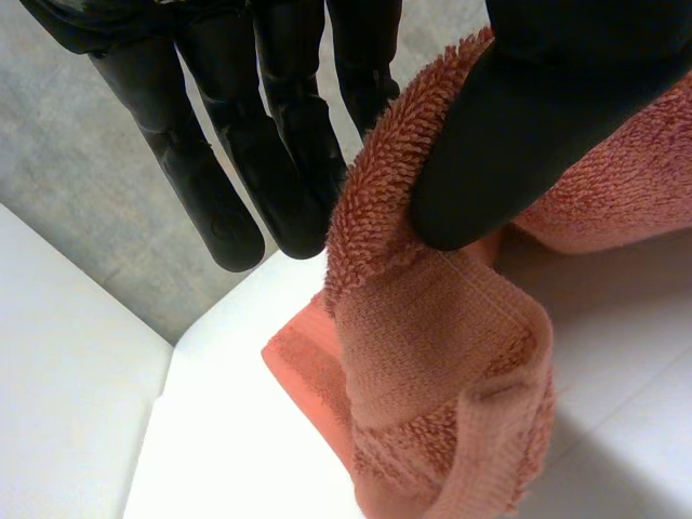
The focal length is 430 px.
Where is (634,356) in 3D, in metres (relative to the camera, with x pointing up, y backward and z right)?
(-0.040, -0.182, 0.124)

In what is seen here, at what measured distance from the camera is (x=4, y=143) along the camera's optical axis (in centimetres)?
54.5

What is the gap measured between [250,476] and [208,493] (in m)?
0.043

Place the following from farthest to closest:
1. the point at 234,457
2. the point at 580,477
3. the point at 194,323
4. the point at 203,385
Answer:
1. the point at 194,323
2. the point at 203,385
3. the point at 234,457
4. the point at 580,477

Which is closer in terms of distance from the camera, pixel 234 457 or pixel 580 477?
pixel 580 477

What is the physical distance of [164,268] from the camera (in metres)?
0.643

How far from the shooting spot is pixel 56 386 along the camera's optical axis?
41.1 cm

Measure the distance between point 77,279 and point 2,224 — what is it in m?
0.106

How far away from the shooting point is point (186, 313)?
672 mm

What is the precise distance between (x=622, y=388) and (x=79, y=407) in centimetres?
45.6

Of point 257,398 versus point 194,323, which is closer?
point 257,398

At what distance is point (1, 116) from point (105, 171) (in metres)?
0.130

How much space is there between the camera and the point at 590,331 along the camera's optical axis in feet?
0.669

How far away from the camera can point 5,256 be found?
0.488m

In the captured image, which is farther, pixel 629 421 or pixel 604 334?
pixel 604 334

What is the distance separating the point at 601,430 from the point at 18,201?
0.691 meters

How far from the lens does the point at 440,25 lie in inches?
25.30

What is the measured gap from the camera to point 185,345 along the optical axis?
0.614m

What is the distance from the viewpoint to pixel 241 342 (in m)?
0.477

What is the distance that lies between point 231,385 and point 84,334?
0.226 meters

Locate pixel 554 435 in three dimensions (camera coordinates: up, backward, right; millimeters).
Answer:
(-73, -178, 87)

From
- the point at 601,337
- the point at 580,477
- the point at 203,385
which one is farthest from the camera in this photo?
the point at 203,385

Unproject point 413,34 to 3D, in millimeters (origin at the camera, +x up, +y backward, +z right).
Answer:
(346, -636, 100)
